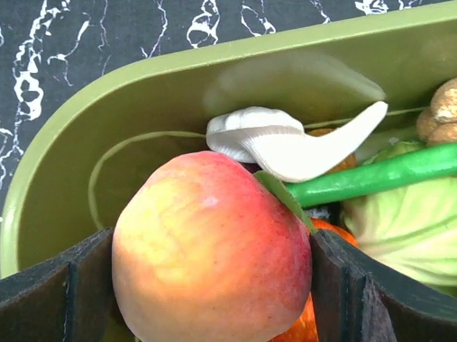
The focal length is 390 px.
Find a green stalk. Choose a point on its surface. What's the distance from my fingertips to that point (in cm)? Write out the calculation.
Where the fingertips would meet: at (214, 236), depth ≈ 14.9 cm
Green stalk: at (395, 169), depth ≈ 20.0 cm
Forward = object depth − fingertip depth = 20.0 − 14.9 = 5.1 cm
Right of the fingertips ≈ 9.0 cm
Down from the fingertips ≈ -2.8 cm
Straight-line distance = √(forward² + right² + down²) = √(5.1² + 9.0² + (-2.8)²) = 10.7 cm
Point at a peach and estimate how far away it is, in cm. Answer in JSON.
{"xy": [205, 232], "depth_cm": 11.5}
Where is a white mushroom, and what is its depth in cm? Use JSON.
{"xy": [278, 138], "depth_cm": 19.6}
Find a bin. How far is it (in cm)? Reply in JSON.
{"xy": [124, 105], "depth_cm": 16.6}
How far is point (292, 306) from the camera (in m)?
0.13
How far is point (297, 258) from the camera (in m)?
0.13
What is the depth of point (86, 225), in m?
0.20
